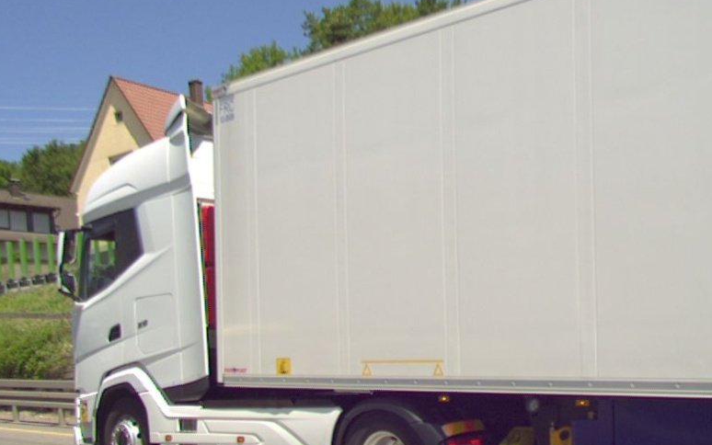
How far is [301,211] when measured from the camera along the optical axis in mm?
8966

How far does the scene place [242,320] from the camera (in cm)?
881

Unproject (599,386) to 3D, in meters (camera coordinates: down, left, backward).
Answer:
(1.06, -1.63, -5.96)

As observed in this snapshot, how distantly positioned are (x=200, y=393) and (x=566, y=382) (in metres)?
4.28

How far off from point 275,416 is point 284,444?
0.28m

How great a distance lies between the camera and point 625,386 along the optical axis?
582cm

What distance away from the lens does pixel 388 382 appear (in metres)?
7.32

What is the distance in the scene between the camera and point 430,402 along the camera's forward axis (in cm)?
913

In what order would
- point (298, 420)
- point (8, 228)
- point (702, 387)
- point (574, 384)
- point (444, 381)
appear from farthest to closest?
point (8, 228)
point (298, 420)
point (444, 381)
point (574, 384)
point (702, 387)

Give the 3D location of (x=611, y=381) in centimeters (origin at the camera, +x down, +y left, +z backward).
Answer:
(101, -169, -591)

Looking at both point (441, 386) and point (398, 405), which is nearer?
point (441, 386)

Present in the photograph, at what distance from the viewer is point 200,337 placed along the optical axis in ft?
30.2

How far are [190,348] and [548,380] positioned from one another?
423 centimetres

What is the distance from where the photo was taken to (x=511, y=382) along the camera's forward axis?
6473 millimetres

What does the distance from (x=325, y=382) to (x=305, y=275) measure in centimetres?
93

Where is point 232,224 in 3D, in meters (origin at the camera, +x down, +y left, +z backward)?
(0.04, 1.18, -9.01)

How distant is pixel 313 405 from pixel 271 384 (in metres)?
0.55

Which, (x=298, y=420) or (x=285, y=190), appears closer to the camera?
(x=298, y=420)

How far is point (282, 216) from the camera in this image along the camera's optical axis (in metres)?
8.83

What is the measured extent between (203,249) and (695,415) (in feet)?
16.0

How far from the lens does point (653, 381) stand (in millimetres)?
5700

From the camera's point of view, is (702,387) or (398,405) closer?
(702,387)

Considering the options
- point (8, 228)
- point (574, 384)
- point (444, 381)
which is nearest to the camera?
point (574, 384)
